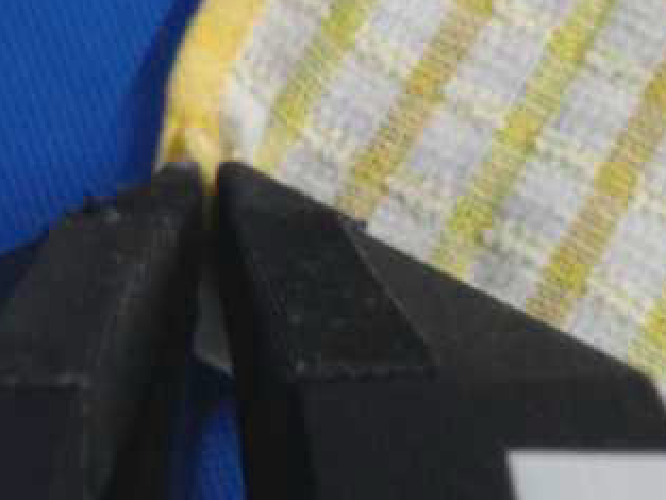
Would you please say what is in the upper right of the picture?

It is a piece of woven fabric with a yellow, white and grey checked pattern.

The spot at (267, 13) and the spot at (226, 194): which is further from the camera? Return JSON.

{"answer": "spot at (267, 13)"}

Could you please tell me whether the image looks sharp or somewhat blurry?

The image looks somewhat blurry, with soft detail throughout.

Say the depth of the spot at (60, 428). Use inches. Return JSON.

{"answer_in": 3.5}

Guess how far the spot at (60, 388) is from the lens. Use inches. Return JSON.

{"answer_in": 3.7}

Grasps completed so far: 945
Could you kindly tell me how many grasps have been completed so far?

945 grasps

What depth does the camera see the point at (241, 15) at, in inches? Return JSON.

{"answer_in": 6.8}

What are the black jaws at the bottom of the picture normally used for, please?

Gripping and holding objects

